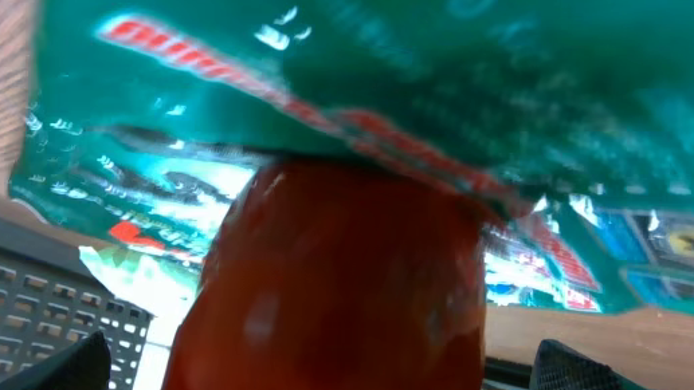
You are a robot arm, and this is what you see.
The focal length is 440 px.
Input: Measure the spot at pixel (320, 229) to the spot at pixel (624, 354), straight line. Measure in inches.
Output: 8.2
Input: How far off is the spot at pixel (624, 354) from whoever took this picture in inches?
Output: 8.6
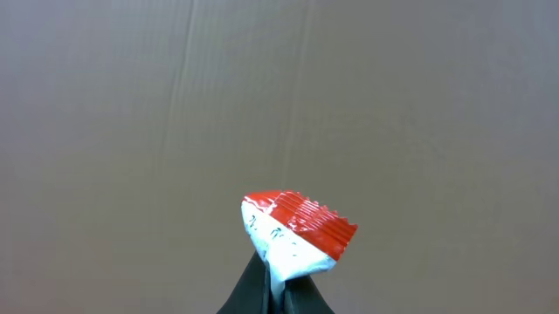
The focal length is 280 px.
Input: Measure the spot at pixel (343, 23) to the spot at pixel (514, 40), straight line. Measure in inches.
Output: 5.1
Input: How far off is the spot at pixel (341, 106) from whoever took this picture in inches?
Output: 8.9
